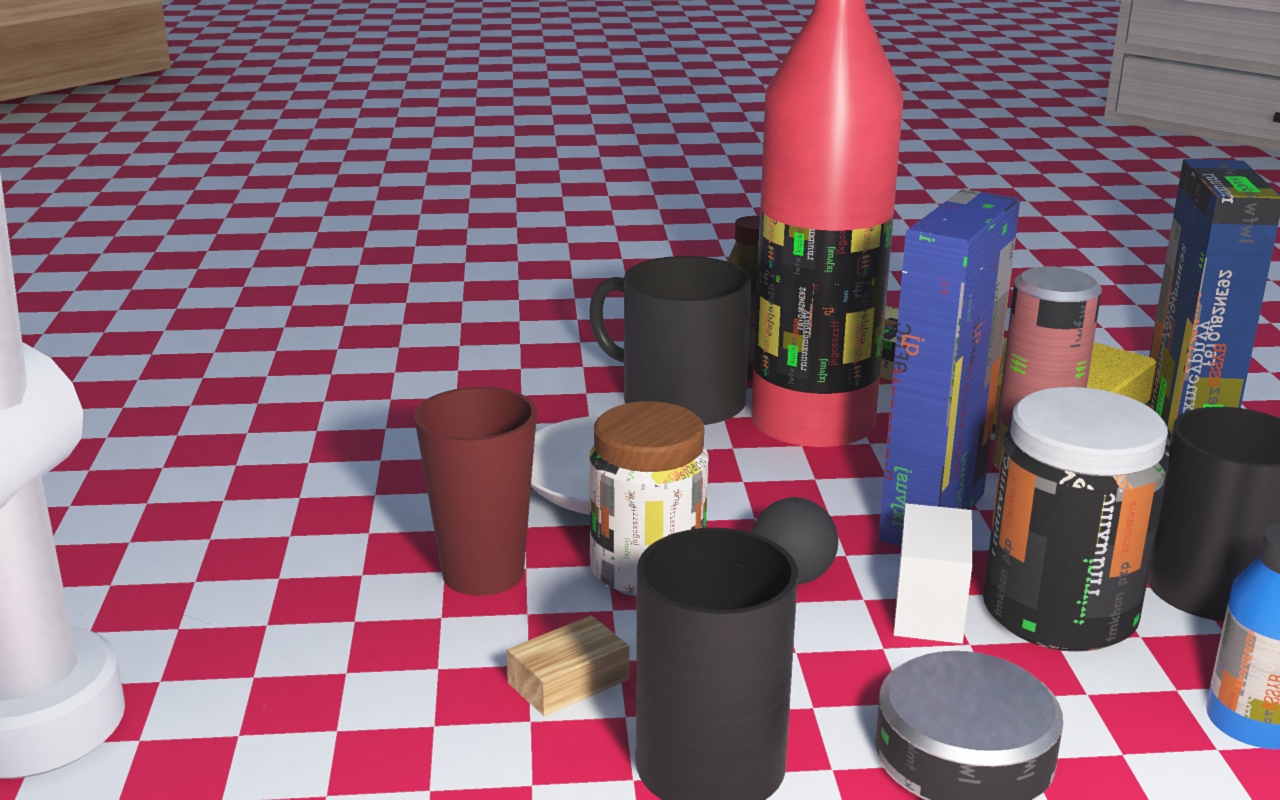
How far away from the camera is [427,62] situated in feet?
6.718

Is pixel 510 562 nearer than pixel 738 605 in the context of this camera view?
No

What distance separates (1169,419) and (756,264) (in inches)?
12.07

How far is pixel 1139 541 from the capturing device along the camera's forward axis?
75.0 centimetres

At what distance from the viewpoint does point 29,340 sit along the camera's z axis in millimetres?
1148

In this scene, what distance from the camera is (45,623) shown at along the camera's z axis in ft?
2.213

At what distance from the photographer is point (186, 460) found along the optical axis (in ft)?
3.176

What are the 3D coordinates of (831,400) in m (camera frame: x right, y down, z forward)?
(0.129, 0.000, 0.977)

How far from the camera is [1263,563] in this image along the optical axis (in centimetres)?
68.7

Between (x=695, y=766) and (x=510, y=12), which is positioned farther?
(x=510, y=12)

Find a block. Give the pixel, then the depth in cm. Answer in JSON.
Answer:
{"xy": [568, 665], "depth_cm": 72.8}

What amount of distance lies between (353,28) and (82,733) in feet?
5.726

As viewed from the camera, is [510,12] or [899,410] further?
[510,12]

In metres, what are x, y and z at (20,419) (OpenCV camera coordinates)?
(-0.269, 0.008, 0.631)

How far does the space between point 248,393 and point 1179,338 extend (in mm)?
658

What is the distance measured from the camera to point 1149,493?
73.8 cm

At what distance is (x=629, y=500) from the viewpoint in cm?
79.1

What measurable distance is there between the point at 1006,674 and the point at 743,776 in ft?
0.468
